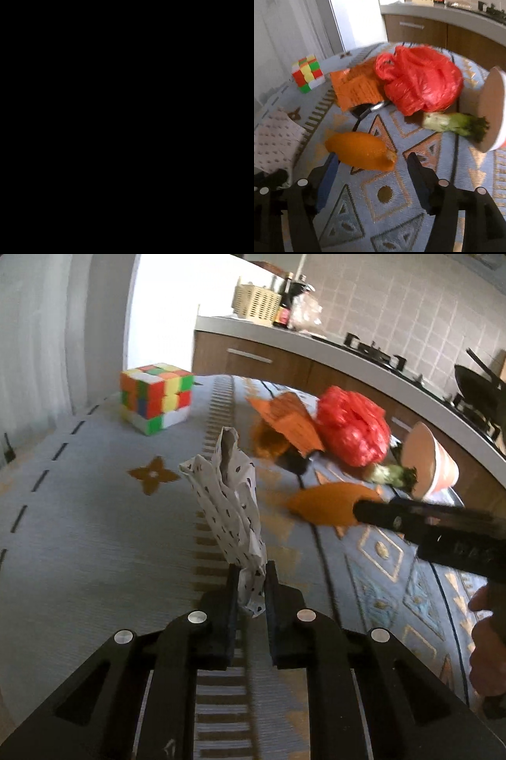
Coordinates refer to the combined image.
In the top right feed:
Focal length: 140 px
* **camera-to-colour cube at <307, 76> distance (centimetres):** 23
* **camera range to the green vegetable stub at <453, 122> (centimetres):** 15
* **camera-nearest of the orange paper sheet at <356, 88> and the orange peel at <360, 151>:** orange peel
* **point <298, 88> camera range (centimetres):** 27
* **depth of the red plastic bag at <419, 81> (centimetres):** 14
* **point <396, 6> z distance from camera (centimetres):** 44
